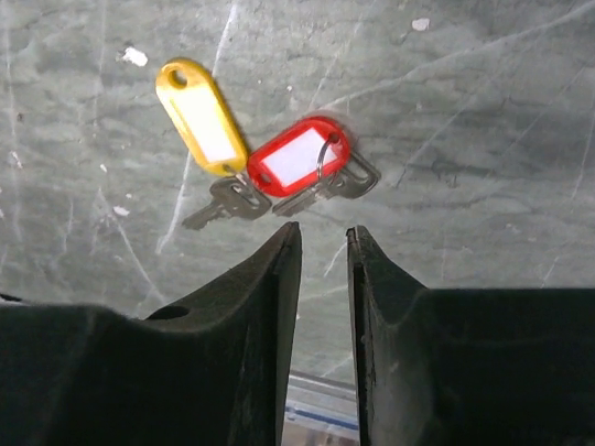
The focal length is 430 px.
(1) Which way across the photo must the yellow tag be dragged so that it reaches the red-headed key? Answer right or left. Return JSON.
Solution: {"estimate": "right"}
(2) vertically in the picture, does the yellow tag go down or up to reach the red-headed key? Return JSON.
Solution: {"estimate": "down"}
